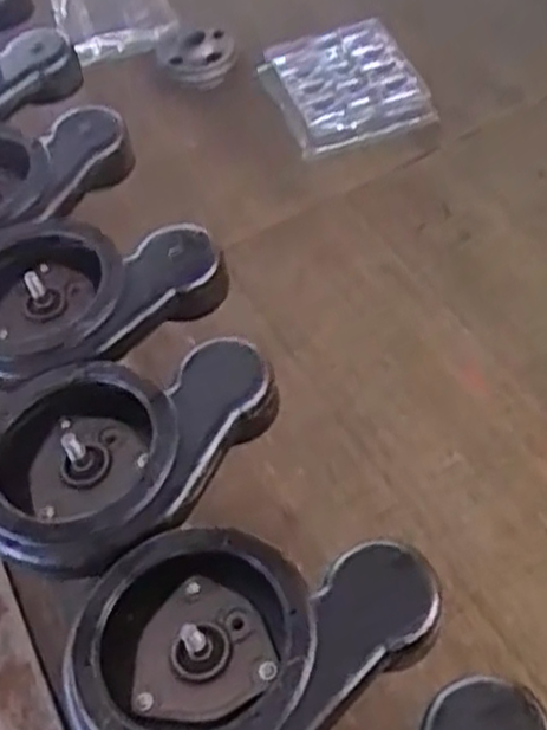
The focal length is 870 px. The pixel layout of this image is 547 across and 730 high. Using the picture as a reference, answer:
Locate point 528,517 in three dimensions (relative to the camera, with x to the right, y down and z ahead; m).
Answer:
(0.182, 0.109, 0.608)

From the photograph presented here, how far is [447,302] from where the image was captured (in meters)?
0.748

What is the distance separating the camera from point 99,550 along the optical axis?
440 mm

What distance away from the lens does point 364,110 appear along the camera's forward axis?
902mm

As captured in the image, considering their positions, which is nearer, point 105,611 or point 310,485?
point 105,611

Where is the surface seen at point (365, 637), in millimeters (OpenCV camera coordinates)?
(41, 121, 384)

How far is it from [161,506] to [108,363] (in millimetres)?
99

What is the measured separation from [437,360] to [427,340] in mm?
24

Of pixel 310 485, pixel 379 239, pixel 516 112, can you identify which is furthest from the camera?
pixel 516 112

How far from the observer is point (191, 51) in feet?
3.179

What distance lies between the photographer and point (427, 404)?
0.684 m

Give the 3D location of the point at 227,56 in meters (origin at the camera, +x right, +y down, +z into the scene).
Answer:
(-0.051, -0.348, 0.996)

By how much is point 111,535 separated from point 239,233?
0.465 metres

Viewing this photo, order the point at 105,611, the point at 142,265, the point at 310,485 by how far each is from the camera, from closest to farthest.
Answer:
the point at 105,611, the point at 142,265, the point at 310,485

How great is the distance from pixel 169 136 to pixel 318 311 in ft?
1.061

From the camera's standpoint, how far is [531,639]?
1.821 feet

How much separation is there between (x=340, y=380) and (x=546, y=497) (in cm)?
19.0

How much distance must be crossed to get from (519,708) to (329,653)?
8.4cm

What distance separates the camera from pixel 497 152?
862 millimetres

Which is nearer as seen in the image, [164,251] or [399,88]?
[164,251]

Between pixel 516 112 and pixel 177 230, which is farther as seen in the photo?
pixel 516 112

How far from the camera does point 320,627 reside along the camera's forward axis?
15.29 inches

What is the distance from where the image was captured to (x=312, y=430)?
685 millimetres
